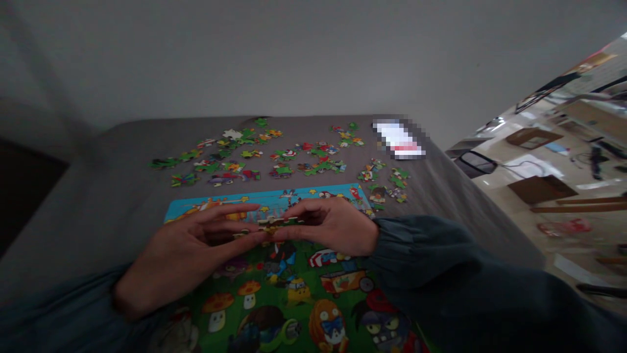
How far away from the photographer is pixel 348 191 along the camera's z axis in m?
0.280

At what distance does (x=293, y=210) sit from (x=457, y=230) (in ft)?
0.585

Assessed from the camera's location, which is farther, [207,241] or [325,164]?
[325,164]

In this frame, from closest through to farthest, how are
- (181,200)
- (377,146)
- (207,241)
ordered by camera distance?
(207,241)
(181,200)
(377,146)

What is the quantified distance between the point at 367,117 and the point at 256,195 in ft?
1.273

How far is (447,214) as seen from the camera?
27.8cm

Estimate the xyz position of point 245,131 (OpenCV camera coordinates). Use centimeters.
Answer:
(-15.5, -12.9, 33.4)

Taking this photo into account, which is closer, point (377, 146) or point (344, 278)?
point (344, 278)

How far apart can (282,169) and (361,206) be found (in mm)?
164

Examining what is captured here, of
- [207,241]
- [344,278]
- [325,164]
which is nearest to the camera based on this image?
[207,241]

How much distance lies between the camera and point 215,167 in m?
0.271

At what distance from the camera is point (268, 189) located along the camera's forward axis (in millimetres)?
264

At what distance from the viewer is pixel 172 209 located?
22.3cm

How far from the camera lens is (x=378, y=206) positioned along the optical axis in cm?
27.2

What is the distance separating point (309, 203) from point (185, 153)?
0.266m

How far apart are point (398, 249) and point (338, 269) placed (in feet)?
0.321

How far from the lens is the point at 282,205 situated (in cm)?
24.7

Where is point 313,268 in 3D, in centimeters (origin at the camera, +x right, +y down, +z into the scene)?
(-0.6, 15.4, 19.9)

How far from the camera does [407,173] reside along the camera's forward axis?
329 millimetres

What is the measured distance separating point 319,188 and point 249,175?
126mm

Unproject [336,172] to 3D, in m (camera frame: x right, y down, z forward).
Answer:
(0.036, -0.013, 0.305)

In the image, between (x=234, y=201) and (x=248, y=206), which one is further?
(x=234, y=201)

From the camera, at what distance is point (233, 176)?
0.880 ft
